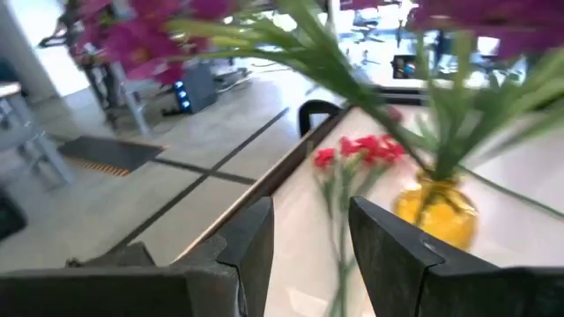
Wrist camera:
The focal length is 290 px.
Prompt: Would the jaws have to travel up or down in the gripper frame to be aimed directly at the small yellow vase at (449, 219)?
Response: down

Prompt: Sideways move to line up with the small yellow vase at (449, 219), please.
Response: 120 mm to the right

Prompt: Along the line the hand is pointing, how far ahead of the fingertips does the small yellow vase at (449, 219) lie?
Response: 98 mm

